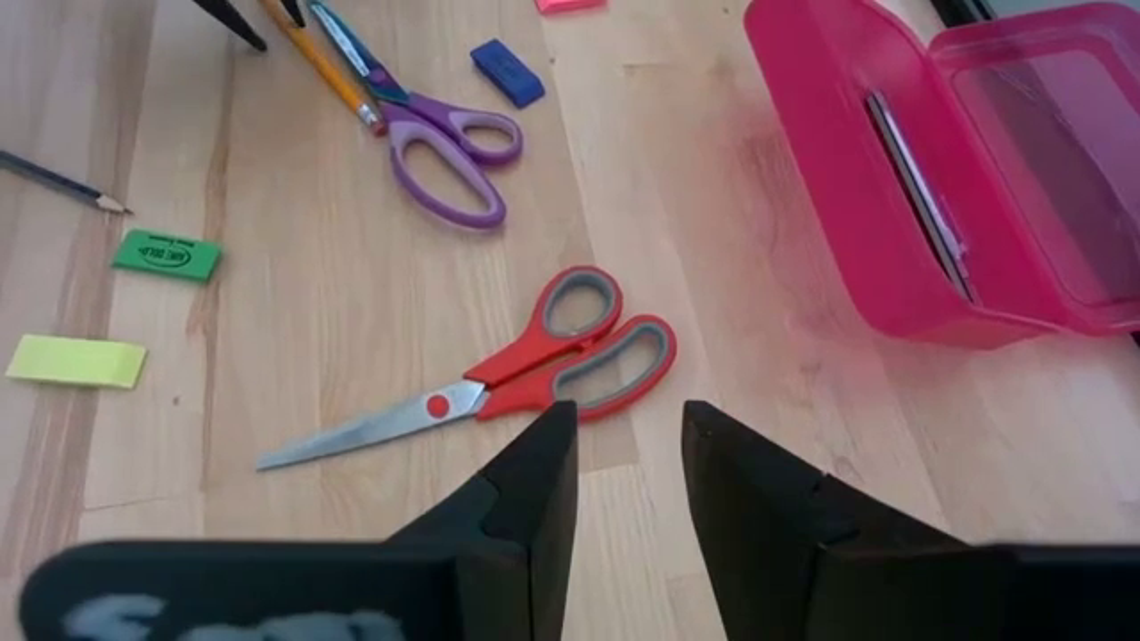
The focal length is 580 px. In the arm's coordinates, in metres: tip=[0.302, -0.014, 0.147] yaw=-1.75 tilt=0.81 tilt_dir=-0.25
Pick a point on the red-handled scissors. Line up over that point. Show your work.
Red-handled scissors: pixel (533, 364)
Where the gripper would land: (566, 522)
Offset right in the picture: about -0.017 m
Offset up in the picture: about 0.070 m
Picture right, in the arm's axes = (cos(yaw), sin(yaw)) = (cos(-1.75), sin(-1.75)) = (-0.178, -0.984)
Picture up, in the arm's axes = (-sin(yaw), cos(yaw)) = (0.984, -0.178)
Move = offset right * picture right + offset up * picture up = -0.017 * (-0.178, -0.984) + 0.070 * (0.984, -0.178) = (0.072, 0.004) m
Target = tip + move = (0.302, -0.014) + (0.072, 0.004) = (0.374, -0.010) m
Distance to move = sqrt(0.072^2 + 0.004^2) = 0.072 m
Already lined up (within 0.02 m)? 0.072 >= 0.02, so no
